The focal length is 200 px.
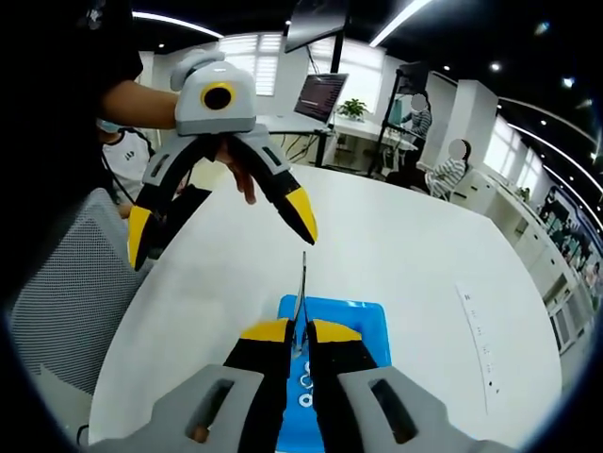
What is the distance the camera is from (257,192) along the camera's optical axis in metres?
0.477

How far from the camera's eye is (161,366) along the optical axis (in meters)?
0.150

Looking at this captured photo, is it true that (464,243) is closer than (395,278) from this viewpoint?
No

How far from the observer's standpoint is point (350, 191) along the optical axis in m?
0.562

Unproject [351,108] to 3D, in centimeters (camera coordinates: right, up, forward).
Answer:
(72.7, 180.9, 247.7)

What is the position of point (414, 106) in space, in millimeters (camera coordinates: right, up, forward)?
(1101, 1230, 1457)

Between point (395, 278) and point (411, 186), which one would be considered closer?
point (395, 278)

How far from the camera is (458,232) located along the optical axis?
0.496 meters

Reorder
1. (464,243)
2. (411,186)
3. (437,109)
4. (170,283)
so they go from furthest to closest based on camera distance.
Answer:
(437,109) → (411,186) → (464,243) → (170,283)

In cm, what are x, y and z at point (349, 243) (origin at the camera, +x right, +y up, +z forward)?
(9.0, -2.5, 37.8)

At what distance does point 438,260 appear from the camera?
0.378 m

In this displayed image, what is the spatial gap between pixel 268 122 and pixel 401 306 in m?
0.760

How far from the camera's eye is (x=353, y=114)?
2527 millimetres

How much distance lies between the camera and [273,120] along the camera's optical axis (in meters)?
0.743

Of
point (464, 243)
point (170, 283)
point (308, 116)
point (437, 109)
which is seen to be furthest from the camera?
point (437, 109)

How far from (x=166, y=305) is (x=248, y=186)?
20.0 centimetres

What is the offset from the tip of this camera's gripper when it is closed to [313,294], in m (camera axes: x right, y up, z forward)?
(0.011, -0.031, 0.153)

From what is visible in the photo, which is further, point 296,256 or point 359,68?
point 359,68

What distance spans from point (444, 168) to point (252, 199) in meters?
1.936

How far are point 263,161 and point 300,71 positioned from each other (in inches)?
163.55

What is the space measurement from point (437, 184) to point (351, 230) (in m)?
1.666

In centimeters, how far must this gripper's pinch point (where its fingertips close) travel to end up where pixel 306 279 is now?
17.4

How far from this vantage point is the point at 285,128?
0.637 m

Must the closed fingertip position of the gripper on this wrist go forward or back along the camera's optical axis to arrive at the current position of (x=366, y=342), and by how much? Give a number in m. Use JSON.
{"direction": "forward", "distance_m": 0.086}

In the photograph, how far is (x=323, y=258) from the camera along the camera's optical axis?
1.114 ft

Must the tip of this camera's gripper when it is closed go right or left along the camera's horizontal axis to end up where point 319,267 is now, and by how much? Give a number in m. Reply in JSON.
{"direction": "right", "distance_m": 0.024}

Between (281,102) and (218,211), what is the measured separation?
12.950 feet
